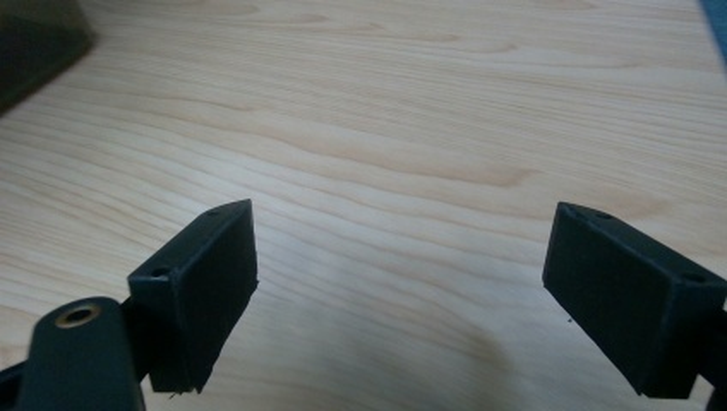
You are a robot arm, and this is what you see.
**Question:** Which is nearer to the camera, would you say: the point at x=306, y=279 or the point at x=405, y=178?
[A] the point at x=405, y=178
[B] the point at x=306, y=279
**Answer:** [B]

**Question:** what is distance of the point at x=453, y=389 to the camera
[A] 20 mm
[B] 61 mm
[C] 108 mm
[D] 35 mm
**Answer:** [C]

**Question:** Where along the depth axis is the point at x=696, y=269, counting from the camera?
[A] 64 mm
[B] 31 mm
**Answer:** [A]

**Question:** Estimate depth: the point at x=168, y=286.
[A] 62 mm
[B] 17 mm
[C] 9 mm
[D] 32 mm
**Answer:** [A]

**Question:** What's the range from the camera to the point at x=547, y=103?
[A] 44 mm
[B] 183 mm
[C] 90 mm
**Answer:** [B]

